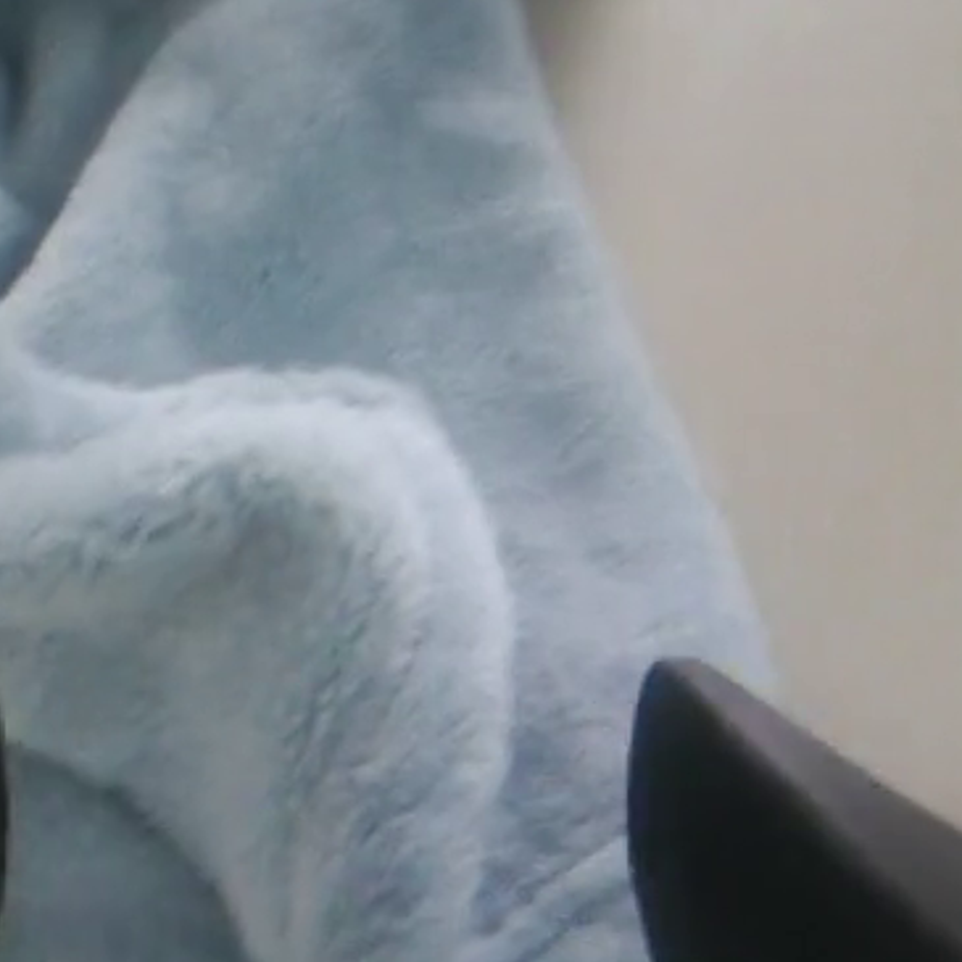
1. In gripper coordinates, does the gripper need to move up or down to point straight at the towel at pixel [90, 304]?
up
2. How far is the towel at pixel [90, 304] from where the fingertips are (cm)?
10.6
